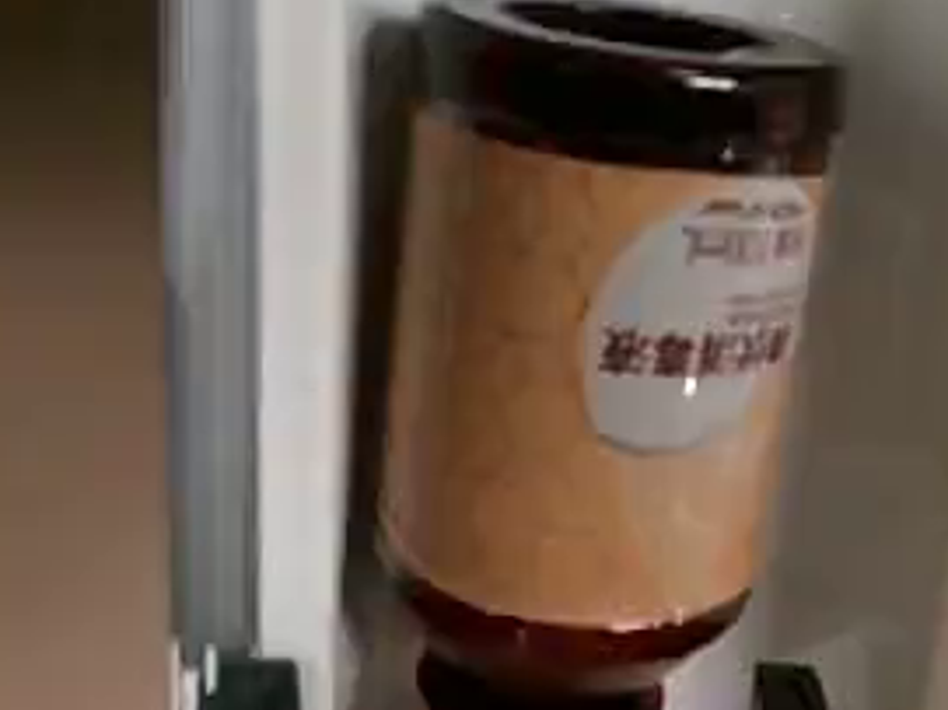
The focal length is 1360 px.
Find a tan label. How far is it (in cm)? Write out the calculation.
Location: (592, 316)
Edge pixels: (396, 350), (779, 416)
Size in the image = √((779 − 396)² + (416 − 350)²) = 389 px
True size ≈ 4.0 cm
Depth = focal length × true size ÷ size in the image = 1360 × 4.0 ÷ 389 = 14.0 cm
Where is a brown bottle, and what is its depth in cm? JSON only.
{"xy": [617, 159], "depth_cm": 12.5}
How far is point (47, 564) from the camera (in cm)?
27.6
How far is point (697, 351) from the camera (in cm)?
13.2
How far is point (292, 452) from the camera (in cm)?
14.0
